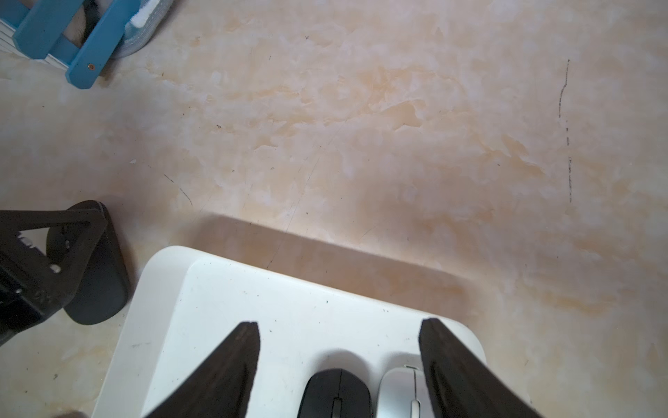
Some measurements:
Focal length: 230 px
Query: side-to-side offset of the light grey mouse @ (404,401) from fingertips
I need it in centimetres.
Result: right by 5.2 centimetres
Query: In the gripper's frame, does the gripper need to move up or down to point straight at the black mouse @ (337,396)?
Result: down
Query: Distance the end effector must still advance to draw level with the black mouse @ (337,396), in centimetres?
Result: 3.6 centimetres
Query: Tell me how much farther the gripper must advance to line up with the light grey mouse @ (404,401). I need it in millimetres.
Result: 35 millimetres
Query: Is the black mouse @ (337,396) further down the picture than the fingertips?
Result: yes
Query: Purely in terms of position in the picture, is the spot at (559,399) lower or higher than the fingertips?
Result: lower
